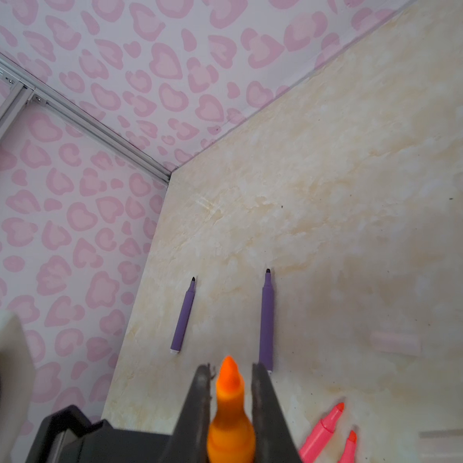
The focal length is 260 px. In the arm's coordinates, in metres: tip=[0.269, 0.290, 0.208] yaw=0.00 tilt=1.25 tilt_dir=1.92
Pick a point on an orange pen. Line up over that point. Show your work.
Orange pen: at (230, 420)
Spot straight below the gripper: (225, 380)
Gap right in the image: about 0.018 m
Gap up in the image: about -0.012 m
Image right, in the arm's axes = (cos(yaw), sin(yaw)) = (cos(0.00), sin(0.00)) = (1.000, 0.000)
Image up, in the arm's axes = (-sin(yaw), cos(yaw)) = (0.000, 1.000)
Move = gap right * image right + gap up * image up = 0.018 * (1.000, 0.000) + (-0.012) * (0.000, 1.000) = (0.018, -0.012) m
Goal = tip + move = (0.269, 0.290) + (0.018, -0.012) = (0.287, 0.278) m
Length of the move = sqrt(0.018^2 + (-0.012)^2) = 0.022 m
Lined up already (within 0.02 m)? 0.022 >= 0.02, so no
